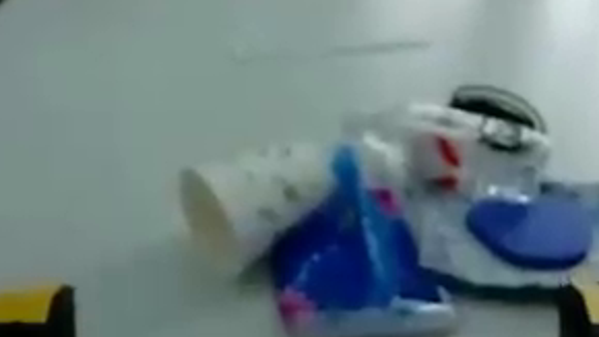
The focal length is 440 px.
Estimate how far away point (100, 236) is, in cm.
27.3
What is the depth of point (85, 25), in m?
0.631
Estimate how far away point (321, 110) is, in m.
0.447
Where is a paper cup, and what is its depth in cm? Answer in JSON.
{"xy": [253, 197], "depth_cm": 24.1}
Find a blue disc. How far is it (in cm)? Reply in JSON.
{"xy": [542, 234], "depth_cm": 28.4}
